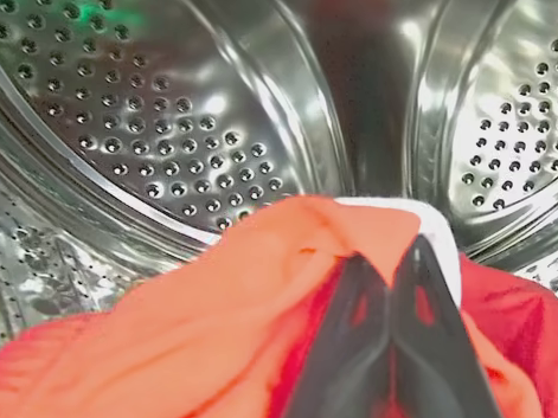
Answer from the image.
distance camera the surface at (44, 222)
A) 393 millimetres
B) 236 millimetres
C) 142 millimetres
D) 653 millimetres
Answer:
A) 393 millimetres
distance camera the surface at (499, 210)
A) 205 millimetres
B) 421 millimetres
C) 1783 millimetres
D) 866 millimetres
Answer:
B) 421 millimetres
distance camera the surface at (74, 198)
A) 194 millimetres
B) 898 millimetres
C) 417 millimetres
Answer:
C) 417 millimetres
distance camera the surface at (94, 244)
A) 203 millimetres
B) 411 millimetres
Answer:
B) 411 millimetres
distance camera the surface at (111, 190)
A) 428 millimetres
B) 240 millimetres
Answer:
A) 428 millimetres
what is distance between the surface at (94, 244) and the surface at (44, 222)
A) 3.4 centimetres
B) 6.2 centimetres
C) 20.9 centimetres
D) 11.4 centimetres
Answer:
A) 3.4 centimetres
